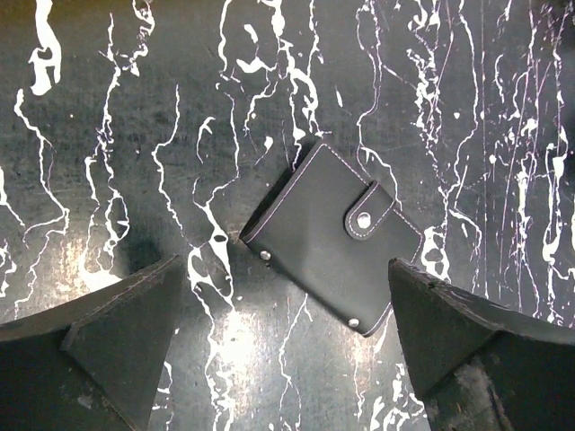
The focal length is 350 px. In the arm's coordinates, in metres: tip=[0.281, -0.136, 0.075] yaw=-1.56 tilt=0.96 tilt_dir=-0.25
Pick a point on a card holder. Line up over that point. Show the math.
Card holder: pixel (332, 229)
Going straight down, the gripper lands at: (247, 255)
Gap right in the picture: about 0.050 m
Gap up in the picture: about 0.015 m
Picture right, in the arm's axes = (cos(yaw), sin(yaw)) = (cos(-1.56), sin(-1.56)) = (0.011, -1.000)
Picture up, in the arm's axes = (-sin(yaw), cos(yaw)) = (1.000, 0.011)
Move = gap right * picture right + gap up * picture up = 0.050 * (0.011, -1.000) + 0.015 * (1.000, 0.011) = (0.016, -0.050) m
New position = tip + move = (0.281, -0.136) + (0.016, -0.050) = (0.297, -0.186) m
Length of the move = sqrt(0.016^2 + (-0.050)^2) = 0.052 m
Lined up already (within 0.02 m)? 0.052 >= 0.02, so no
